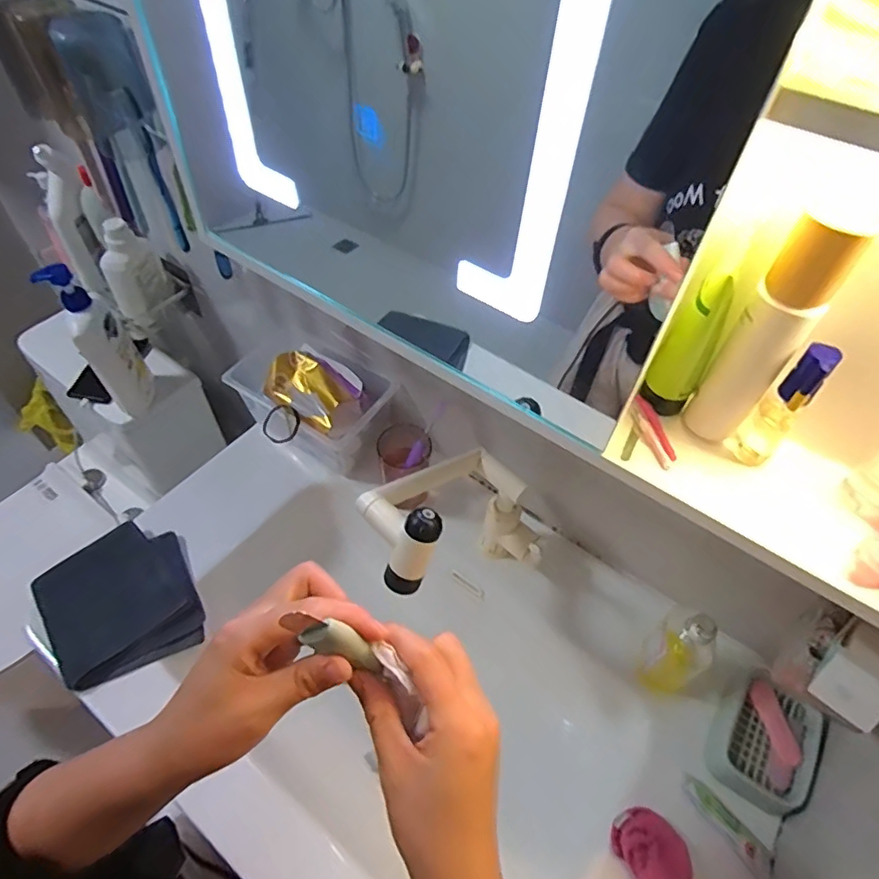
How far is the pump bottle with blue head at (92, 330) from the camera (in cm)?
88.4
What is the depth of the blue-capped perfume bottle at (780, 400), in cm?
38.1
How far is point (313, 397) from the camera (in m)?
0.723
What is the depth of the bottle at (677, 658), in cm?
59.6
